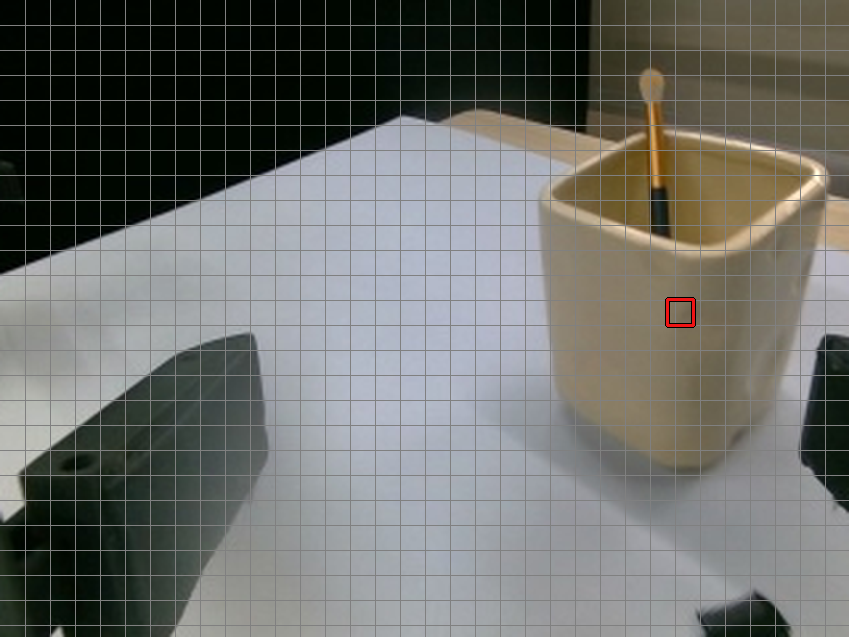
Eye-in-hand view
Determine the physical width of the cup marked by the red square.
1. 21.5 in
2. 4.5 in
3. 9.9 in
2

